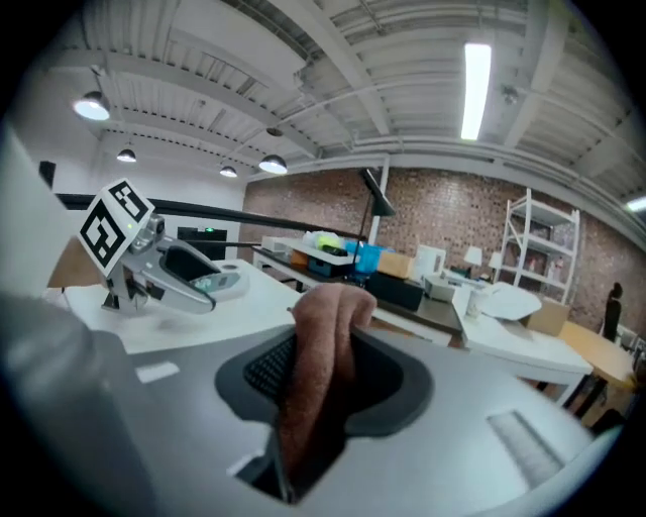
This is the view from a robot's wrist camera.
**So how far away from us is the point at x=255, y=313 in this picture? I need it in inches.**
11.6 in

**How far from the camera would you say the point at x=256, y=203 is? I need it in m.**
5.183 m

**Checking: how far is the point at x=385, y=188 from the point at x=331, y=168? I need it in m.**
1.453 m

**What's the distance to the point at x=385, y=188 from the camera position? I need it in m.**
2.504 m

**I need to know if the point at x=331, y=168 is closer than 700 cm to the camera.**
yes

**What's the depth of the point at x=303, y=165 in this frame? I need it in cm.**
362.0 cm

